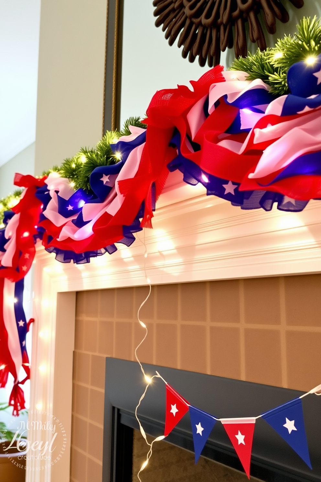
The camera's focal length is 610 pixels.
Relative to the camera, the red pennant flag located at (x=173, y=408) sits at a depth of forty-six inches.
The blue pennant flag located at (x=291, y=426) has a depth from the camera of thirty-nine inches.
The distance of the red pennant flag located at (x=173, y=408) from the blue pennant flag located at (x=291, y=426) is about ten inches.
